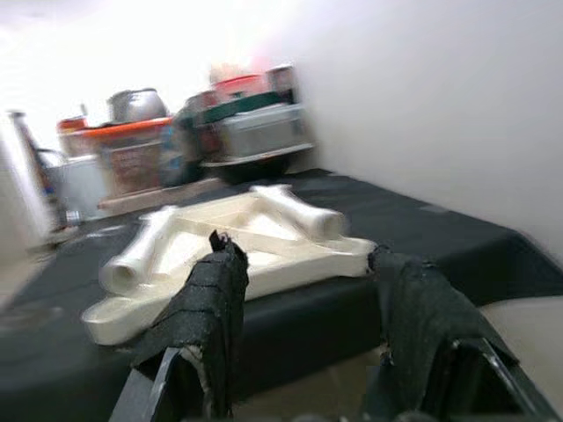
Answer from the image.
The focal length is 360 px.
pixel x=283, y=236 distance from viewpoint:
70.3 cm
pixel x=25, y=327 depth (from camera):
54.3 cm
distance from pixel x=88, y=350 to pixel x=283, y=236:
37.4 cm
pixel x=434, y=253 distance from viewpoint:
53.9 cm
